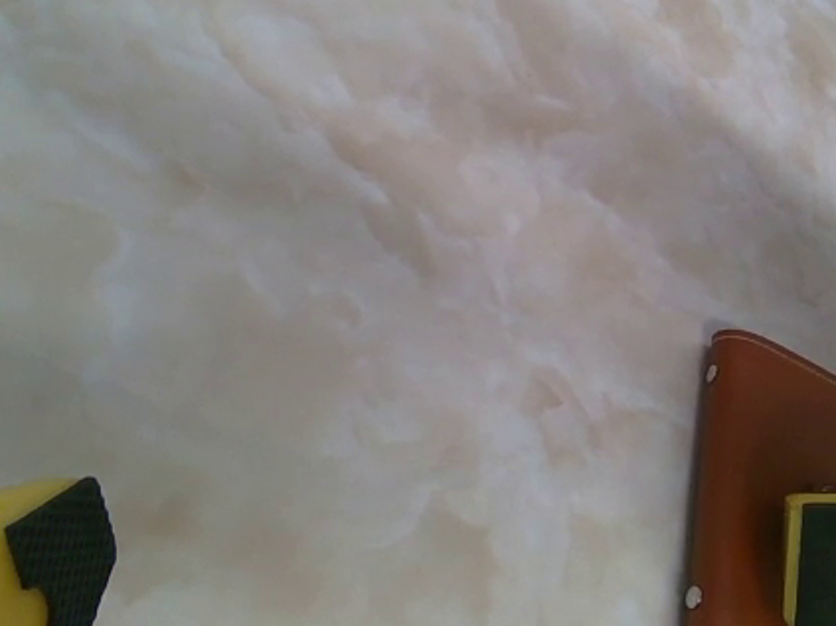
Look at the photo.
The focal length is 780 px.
From the tips of the fingers, how far forward along the approach axis is the reddish-brown leather cover at x=783, y=429? Answer in a sentence. Answer: Moving straight along its axis, the tool tip reaches the level of the reddish-brown leather cover at x=783, y=429 after 141 millimeters.
What lateral offset separates the reddish-brown leather cover at x=783, y=429 from the gripper's fingertips? Answer in a sentence. Answer: The horizontal offset in the image from the tool tip to the reddish-brown leather cover at x=783, y=429 is 101 millimeters to the right.
